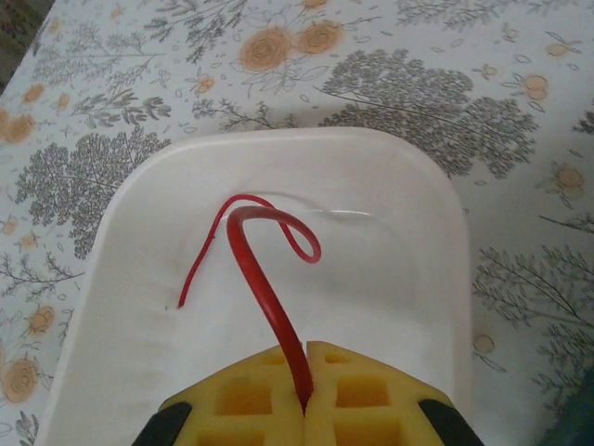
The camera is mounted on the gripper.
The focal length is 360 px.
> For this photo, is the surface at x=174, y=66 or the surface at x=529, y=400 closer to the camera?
The surface at x=529, y=400
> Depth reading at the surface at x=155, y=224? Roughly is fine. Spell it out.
Nineteen centimetres
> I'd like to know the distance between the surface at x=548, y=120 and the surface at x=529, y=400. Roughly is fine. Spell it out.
Fourteen centimetres
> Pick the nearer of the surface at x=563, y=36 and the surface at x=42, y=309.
The surface at x=563, y=36
